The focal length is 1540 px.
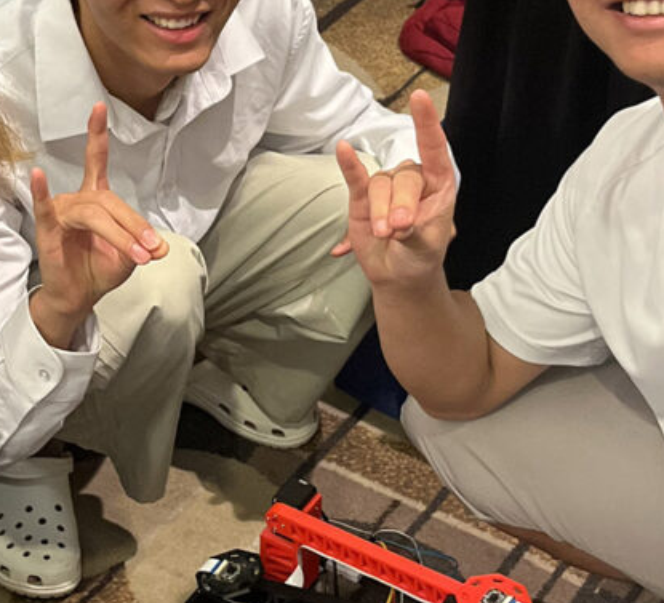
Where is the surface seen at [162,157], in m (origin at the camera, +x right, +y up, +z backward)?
(-0.19, 0.16, -1.70)

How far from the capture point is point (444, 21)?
263cm

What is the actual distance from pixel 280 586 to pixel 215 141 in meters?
0.54

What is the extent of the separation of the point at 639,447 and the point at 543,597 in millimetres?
351

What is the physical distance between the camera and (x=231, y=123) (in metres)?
1.77

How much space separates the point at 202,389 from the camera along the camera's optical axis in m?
1.94

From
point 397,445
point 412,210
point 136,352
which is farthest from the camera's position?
point 397,445

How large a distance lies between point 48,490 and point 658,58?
889 millimetres

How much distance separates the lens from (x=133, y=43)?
5.05 ft

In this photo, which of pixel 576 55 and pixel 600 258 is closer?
pixel 600 258

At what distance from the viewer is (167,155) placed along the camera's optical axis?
1709 millimetres

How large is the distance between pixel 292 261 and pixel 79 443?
33 cm

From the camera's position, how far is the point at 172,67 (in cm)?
154

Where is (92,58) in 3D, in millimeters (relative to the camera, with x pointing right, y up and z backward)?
(-255, 258, -1612)

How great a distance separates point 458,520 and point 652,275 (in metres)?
0.60

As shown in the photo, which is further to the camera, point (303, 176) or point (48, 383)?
point (303, 176)

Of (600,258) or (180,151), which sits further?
(180,151)

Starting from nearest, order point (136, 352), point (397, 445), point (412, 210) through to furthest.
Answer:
point (412, 210)
point (136, 352)
point (397, 445)

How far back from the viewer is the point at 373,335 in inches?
75.6

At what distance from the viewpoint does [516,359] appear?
146 centimetres

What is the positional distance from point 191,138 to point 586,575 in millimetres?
669

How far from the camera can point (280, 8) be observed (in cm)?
175

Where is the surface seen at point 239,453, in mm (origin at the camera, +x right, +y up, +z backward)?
(-116, -189, -1913)
